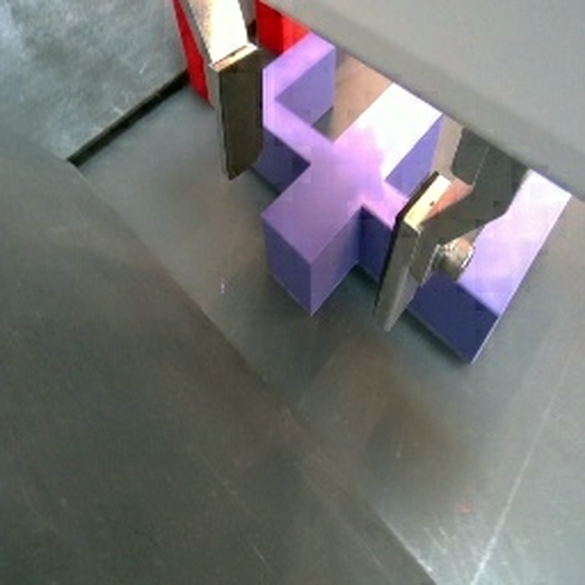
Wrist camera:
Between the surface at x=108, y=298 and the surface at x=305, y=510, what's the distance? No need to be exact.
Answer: 9 cm.
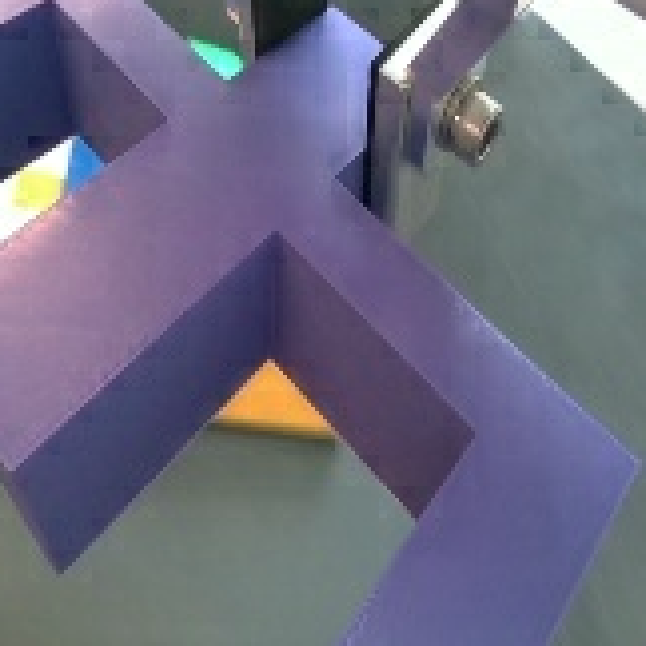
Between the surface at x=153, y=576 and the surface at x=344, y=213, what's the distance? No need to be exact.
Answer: 21 cm.
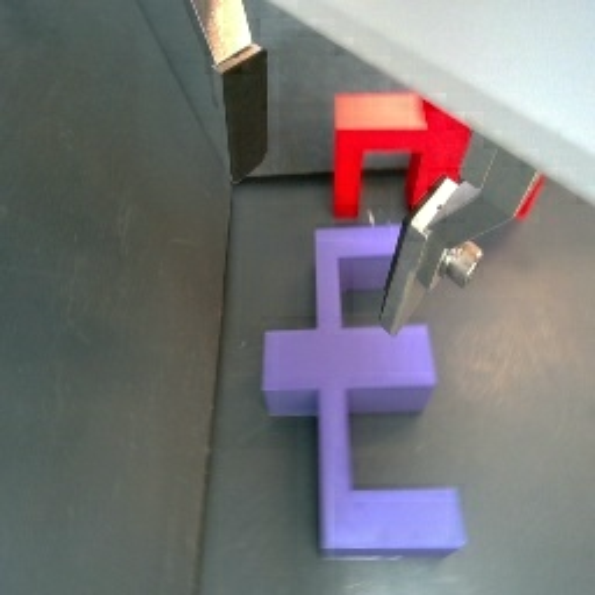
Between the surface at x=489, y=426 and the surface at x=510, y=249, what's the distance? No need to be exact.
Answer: 11 cm.
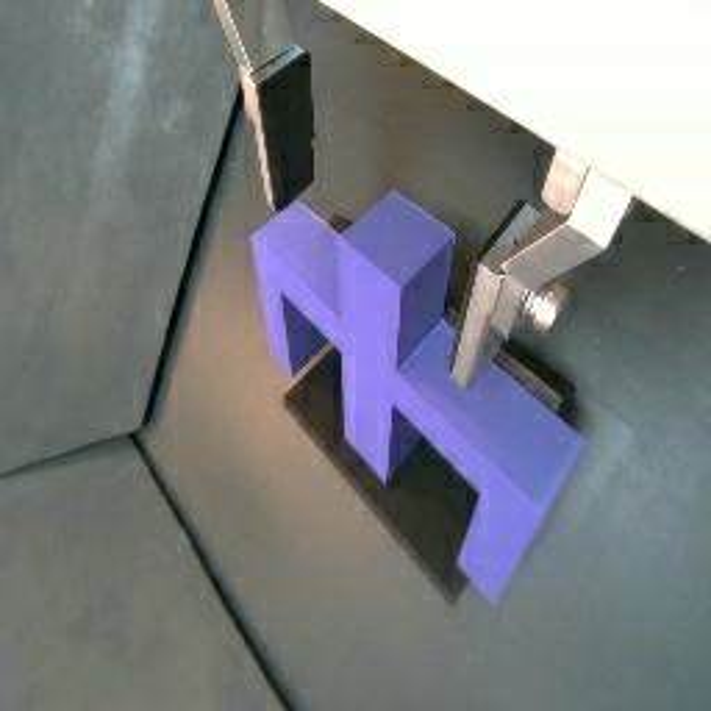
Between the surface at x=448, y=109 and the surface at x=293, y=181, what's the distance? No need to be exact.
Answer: 11 cm.
